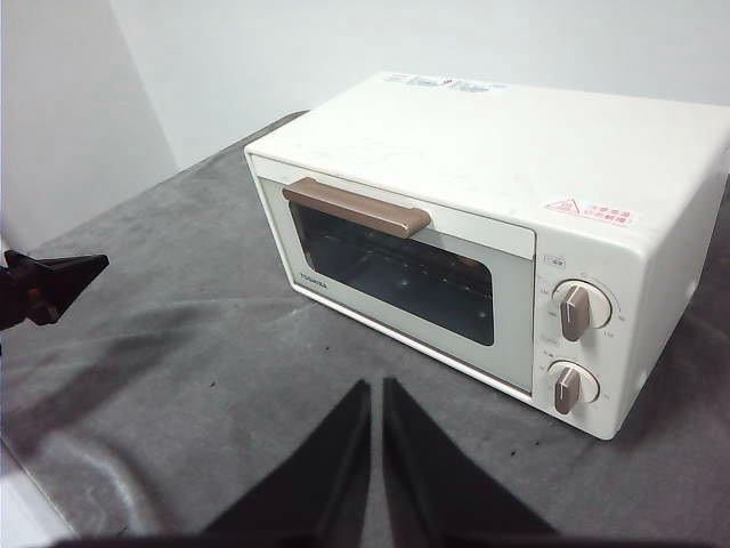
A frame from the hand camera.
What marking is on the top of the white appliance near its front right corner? There is a red warning triangle with red writing next to it.
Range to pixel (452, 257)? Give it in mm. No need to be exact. 407 mm or so.
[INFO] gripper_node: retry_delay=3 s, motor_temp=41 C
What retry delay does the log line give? The retry delay is 3 s.
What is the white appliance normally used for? Toasting and heating food
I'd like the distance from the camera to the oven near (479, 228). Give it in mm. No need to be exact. Maybe 350 mm.
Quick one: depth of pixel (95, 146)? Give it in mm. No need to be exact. It's about 1356 mm away.
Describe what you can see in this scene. A white toaster oven with a brown handle and two knobs sits on a dark grey surface, with a pale wall behind it. A black pointed gripper reaches in from the left edge. Blurry dark fingers are visible at the bottom of the view.
